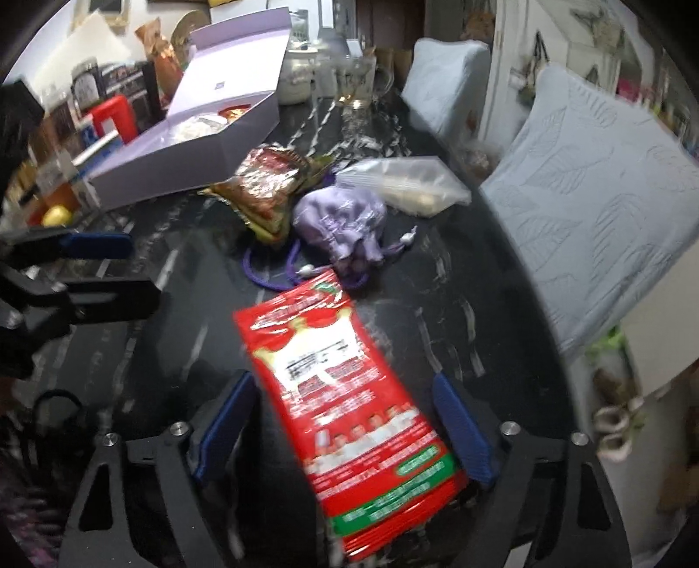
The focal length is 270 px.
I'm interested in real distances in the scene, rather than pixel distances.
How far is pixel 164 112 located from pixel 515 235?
0.74 metres

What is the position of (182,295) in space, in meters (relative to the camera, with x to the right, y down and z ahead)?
(-0.107, -0.002, 0.155)

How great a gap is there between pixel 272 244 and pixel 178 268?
7.9 centimetres

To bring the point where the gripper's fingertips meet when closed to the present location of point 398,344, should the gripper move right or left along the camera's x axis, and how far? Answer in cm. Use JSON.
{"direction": "right", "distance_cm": 2.7}

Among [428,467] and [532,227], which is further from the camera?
[532,227]

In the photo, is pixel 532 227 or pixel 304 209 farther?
pixel 532 227

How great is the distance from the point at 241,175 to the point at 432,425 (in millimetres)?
185

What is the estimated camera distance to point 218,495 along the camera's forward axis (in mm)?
87

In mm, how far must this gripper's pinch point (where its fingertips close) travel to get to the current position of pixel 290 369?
29

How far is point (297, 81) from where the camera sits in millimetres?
399

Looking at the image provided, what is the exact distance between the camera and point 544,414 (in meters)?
0.10

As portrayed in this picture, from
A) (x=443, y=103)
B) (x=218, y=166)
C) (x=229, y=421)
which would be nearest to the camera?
(x=229, y=421)

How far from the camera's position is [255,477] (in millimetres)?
94

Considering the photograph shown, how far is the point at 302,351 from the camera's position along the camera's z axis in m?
0.12

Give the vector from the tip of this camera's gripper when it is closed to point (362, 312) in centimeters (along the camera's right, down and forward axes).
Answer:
(0.9, -2.9, 1.6)

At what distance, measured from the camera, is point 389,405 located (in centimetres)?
10.3

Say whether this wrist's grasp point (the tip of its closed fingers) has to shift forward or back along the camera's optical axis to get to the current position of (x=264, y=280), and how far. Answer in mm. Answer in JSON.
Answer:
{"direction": "forward", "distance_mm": 32}

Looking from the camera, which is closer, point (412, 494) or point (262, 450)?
point (412, 494)

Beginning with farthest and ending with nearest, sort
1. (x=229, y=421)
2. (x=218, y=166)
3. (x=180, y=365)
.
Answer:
(x=218, y=166), (x=180, y=365), (x=229, y=421)

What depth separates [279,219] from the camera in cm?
16.1

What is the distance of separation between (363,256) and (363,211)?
3.0 cm

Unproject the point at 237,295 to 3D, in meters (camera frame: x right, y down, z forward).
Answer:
(-0.065, -0.002, 0.154)

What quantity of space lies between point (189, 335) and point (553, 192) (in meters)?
0.52

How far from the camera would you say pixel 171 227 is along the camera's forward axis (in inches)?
8.01

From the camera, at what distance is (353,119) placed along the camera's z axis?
0.36 meters

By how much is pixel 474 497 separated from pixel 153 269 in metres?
0.25

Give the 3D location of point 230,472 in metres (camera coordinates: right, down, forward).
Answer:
(-0.051, 0.078, 0.095)
